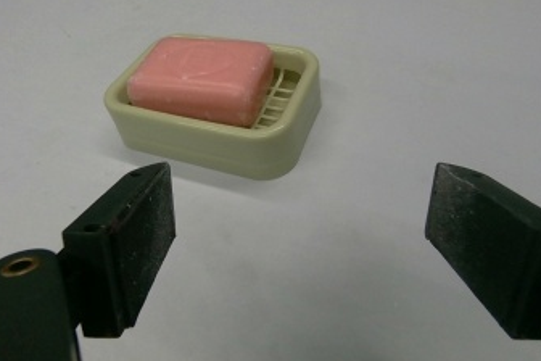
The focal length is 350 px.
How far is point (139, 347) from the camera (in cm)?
15.1
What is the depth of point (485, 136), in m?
0.20
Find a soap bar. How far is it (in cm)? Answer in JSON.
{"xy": [202, 78], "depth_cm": 19.3}
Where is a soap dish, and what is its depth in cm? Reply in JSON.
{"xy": [253, 152], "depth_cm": 18.5}
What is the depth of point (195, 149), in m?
0.20
